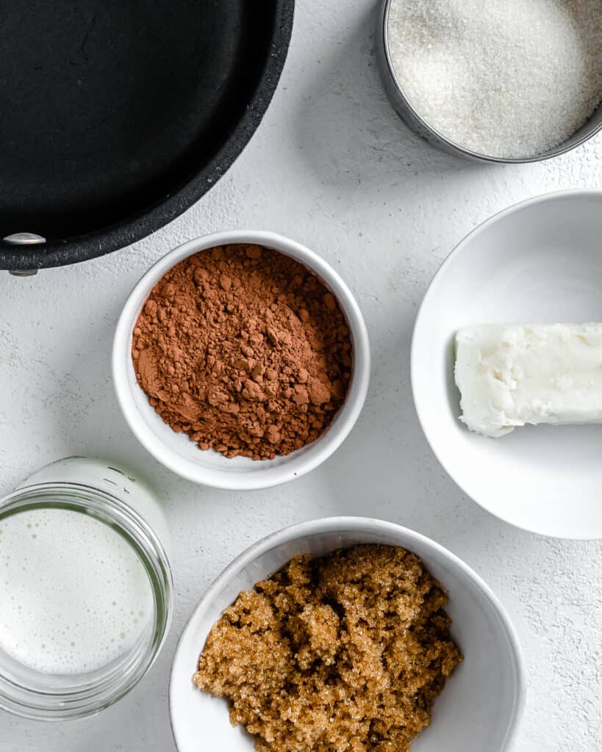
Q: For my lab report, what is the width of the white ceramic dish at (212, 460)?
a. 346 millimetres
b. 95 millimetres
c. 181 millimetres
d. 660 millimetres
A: b
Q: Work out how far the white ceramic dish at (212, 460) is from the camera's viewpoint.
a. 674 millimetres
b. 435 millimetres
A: b
